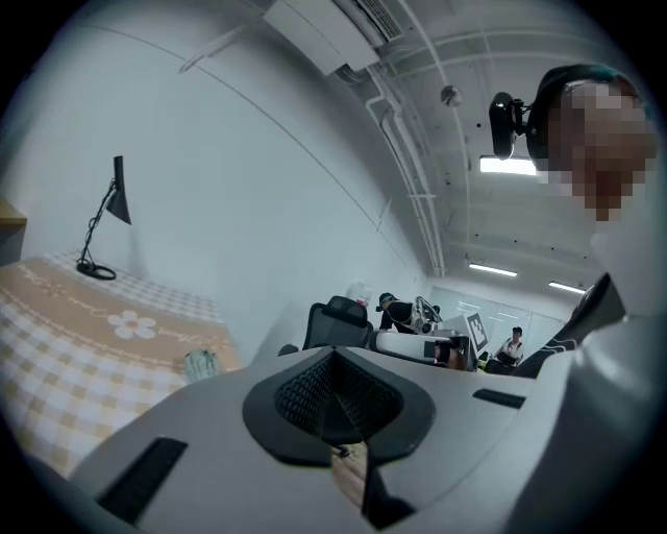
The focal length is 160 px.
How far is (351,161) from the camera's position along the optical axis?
1310 mm

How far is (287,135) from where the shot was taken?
91.4cm

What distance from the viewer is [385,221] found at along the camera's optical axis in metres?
1.744

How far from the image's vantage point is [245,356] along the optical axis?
3.304ft

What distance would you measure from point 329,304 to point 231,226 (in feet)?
2.567

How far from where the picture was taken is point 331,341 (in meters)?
0.951

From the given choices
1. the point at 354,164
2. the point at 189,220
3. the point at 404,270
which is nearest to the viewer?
the point at 189,220

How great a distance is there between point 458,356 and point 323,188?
1.290 metres

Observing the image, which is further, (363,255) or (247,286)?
(363,255)

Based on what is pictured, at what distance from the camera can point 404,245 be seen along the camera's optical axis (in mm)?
2126

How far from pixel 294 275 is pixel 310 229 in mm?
371

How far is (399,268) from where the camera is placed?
7.038ft

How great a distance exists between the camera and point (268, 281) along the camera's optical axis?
3.428 feet

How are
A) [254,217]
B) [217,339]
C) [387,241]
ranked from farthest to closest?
[387,241] > [254,217] > [217,339]

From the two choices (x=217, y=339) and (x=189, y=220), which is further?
(x=189, y=220)

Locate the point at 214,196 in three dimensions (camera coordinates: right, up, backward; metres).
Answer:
(-0.687, 0.396, -0.746)

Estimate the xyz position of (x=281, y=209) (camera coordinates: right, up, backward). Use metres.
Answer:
(-0.348, 0.383, -1.021)

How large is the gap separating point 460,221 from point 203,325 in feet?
10.709

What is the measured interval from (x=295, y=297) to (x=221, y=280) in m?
0.554

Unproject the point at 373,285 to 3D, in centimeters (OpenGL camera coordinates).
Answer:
(48.6, -24.4, -182.1)

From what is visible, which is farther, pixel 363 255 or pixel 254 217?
pixel 363 255

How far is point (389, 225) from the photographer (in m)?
1.804

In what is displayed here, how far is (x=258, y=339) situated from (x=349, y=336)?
67.8cm
